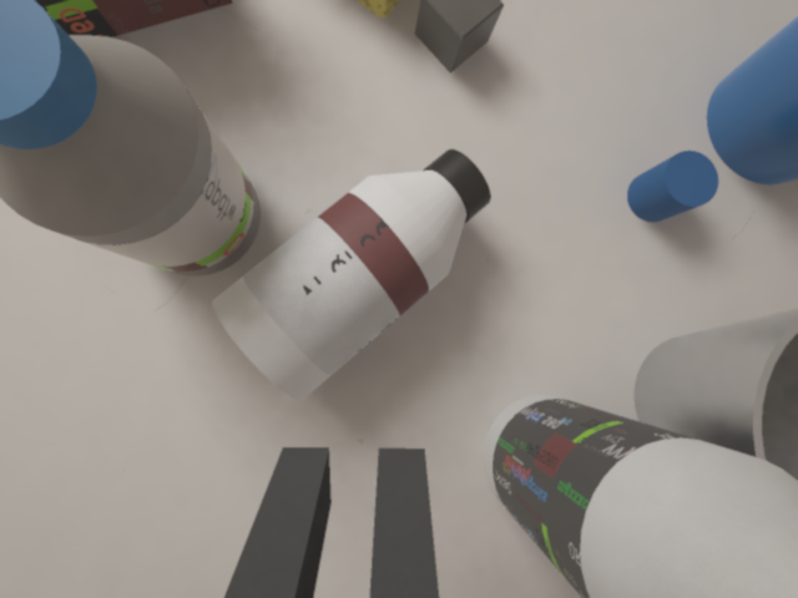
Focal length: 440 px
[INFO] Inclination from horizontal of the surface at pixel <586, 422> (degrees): 90
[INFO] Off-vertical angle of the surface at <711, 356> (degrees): 10
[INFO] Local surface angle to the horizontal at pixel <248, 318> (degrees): 18
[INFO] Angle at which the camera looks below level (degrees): 83
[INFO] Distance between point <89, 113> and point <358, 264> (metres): 0.09
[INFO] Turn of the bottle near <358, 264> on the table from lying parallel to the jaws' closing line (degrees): 41
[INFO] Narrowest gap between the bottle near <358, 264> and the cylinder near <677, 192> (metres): 0.08
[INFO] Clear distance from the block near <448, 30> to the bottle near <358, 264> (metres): 0.05
